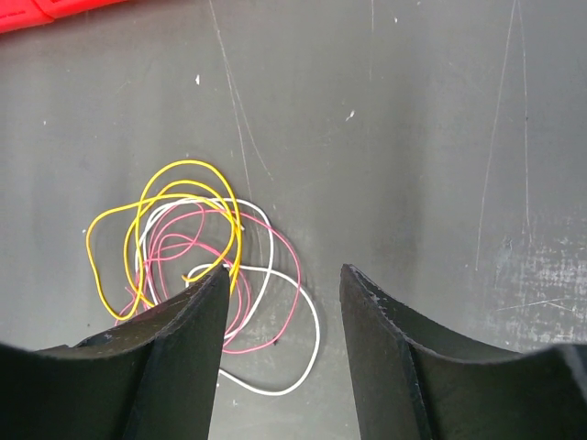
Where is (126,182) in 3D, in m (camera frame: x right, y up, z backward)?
(-0.130, 0.031, -0.278)

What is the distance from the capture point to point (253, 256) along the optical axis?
23.3 centimetres

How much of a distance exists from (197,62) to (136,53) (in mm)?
60

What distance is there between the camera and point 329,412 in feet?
0.706

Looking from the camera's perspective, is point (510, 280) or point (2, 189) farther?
point (2, 189)

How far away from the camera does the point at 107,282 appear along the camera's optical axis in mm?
290

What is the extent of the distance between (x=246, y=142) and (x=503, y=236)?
0.158 meters

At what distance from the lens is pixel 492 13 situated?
17.4 centimetres

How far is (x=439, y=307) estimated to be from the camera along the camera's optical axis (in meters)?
0.188

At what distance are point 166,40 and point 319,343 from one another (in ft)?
0.770

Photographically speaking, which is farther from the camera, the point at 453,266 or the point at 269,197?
the point at 269,197

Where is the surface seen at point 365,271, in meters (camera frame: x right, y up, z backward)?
(0.041, -0.028, -0.204)

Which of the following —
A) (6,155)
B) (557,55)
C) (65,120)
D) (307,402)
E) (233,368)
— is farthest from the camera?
(6,155)

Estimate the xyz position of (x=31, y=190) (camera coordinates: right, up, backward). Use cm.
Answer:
(-24.1, 3.0, -32.7)

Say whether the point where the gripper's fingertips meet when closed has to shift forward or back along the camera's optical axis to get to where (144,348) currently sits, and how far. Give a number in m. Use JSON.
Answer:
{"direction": "back", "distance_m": 0.084}

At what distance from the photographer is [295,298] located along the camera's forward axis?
22.1cm

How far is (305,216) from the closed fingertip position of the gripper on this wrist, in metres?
0.074

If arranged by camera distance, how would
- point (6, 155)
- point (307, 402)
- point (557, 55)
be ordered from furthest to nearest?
point (6, 155)
point (307, 402)
point (557, 55)

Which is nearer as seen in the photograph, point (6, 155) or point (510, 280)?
point (510, 280)

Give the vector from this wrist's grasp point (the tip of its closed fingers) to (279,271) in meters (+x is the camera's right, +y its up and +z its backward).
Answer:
(-0.005, -0.010, -0.077)

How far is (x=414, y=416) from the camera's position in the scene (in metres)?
0.063

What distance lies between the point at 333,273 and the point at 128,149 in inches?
7.29

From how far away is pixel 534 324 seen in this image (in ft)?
0.561

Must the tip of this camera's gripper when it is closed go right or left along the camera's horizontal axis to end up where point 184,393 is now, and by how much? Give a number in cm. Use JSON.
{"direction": "left", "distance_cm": 2.2}

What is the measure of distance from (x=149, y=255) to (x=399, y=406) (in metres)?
0.236

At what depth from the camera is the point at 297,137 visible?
21.8cm

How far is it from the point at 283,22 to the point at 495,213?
0.542 feet
